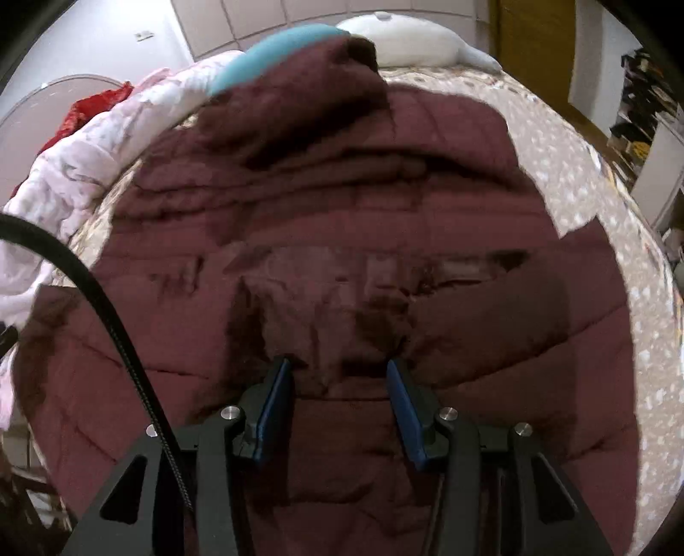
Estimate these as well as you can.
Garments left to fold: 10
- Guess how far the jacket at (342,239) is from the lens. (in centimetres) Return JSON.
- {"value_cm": 15.7}
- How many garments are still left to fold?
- There are 10 garments left to fold.
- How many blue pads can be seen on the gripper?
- There are two blue pads on the gripper.
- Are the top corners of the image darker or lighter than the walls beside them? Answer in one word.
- Darker
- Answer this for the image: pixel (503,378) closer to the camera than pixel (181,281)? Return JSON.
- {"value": true}
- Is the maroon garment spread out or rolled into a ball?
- The maroon garment is spread out.
